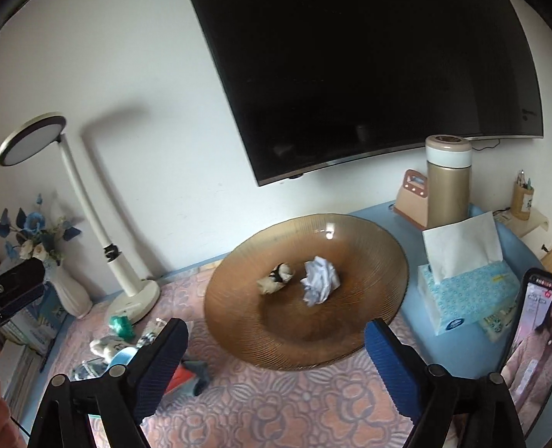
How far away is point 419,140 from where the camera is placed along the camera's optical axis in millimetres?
365

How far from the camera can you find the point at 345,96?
0.325 m

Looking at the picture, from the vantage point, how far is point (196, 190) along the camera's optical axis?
0.475 metres

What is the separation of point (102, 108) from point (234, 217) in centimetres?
39.6

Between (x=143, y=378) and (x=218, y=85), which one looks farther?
(x=218, y=85)

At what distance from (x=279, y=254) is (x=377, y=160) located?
307 mm

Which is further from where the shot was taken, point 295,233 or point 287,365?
point 295,233

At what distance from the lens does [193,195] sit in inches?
18.86

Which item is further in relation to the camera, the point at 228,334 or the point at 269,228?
the point at 269,228

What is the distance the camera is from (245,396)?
229mm

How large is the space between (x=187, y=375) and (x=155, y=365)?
0.705 feet

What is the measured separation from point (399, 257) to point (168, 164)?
0.443 meters

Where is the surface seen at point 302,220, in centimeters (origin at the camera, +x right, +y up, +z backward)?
(4.6, 0.6, -40.8)

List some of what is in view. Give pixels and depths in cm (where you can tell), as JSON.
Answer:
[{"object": "amber glass bowl", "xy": [310, 329]}, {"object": "rolled beige-and-black sock", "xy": [278, 279], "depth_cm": 35.2}, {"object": "phone", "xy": [541, 337]}, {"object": "crumpled white wad", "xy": [320, 281], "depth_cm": 31.3}, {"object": "black screen", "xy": [368, 79], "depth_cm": 31.3}, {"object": "gold flask", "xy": [447, 187], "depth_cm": 25.8}]

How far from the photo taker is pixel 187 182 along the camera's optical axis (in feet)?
1.523

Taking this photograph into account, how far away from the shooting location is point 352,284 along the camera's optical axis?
0.335 m

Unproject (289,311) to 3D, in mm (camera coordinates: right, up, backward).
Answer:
(20, -127, -329)

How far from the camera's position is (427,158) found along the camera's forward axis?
0.902ft
